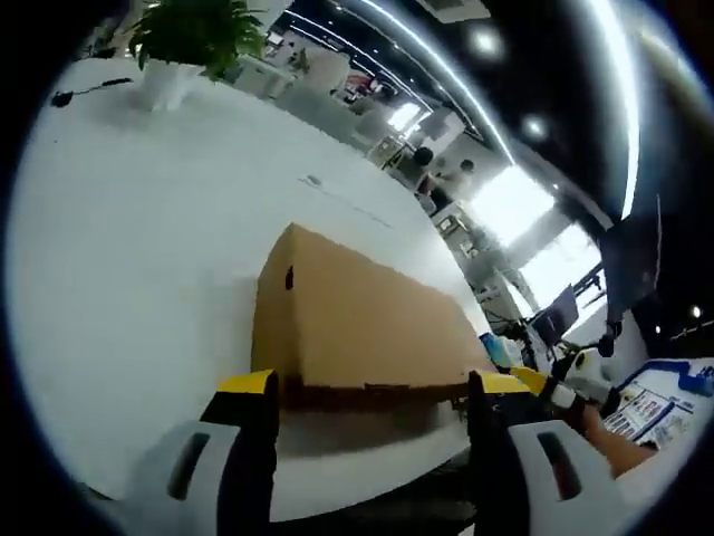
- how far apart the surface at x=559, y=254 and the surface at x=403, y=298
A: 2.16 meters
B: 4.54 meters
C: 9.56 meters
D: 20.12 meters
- B
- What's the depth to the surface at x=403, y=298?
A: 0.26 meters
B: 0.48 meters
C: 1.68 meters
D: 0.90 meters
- A
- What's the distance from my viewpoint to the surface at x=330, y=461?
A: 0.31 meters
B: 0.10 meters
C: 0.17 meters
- C
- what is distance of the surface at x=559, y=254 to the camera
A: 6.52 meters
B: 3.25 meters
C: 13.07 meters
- B
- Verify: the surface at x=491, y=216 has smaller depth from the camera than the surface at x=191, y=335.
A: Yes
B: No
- B
